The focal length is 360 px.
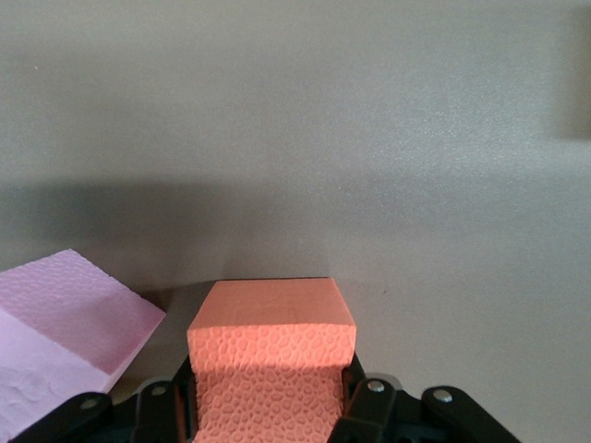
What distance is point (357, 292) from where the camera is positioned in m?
0.189

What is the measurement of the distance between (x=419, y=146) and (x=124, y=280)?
0.167 meters

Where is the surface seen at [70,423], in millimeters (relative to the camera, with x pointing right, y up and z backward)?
(-62, -54, -96)

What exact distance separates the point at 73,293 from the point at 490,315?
8.13 inches

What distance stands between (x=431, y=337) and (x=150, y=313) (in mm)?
148

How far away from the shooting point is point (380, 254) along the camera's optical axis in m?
0.186

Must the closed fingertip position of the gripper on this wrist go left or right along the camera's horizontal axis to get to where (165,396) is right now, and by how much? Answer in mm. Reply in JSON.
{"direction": "left", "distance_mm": 30}

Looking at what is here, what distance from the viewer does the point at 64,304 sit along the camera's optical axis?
147 mm

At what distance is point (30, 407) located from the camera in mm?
131

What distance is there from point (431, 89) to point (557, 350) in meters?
0.156

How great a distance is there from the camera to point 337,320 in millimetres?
129

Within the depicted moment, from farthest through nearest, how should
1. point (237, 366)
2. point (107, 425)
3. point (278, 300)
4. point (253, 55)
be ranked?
point (253, 55)
point (278, 300)
point (237, 366)
point (107, 425)

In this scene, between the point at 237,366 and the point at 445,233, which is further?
the point at 445,233

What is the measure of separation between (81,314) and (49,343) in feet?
0.070

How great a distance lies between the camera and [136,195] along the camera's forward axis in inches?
7.08

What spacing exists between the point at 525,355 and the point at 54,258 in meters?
0.248

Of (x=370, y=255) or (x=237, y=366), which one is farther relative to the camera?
(x=370, y=255)

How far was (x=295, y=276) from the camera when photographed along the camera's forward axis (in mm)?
187

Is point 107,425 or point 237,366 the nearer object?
point 107,425

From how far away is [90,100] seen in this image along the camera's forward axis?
17.3 centimetres

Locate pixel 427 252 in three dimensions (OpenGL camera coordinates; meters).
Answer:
(0.068, -0.015, -0.187)

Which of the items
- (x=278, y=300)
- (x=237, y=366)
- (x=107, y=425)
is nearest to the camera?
(x=107, y=425)

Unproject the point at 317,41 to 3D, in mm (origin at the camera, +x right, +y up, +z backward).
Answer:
(9, 88, -171)

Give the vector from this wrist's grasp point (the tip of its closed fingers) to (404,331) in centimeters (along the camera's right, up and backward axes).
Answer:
(6.9, 0.1, -2.8)

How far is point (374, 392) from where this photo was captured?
0.361 ft

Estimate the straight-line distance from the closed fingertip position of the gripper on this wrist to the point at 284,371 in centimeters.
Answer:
3.9

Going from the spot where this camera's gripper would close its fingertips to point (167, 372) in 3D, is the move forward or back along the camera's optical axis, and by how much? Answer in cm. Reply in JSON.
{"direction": "forward", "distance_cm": 2.8}
